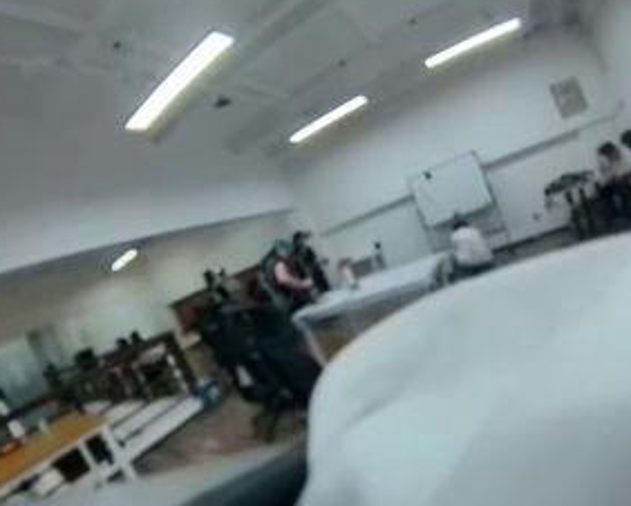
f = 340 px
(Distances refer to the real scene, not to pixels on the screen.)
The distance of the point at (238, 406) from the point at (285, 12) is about 4.0 m.
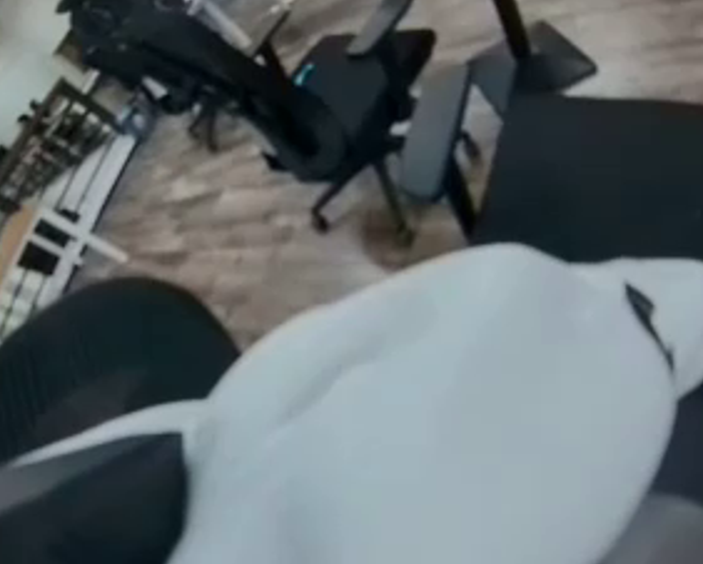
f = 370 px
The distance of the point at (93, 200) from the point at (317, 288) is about 2.8 m.
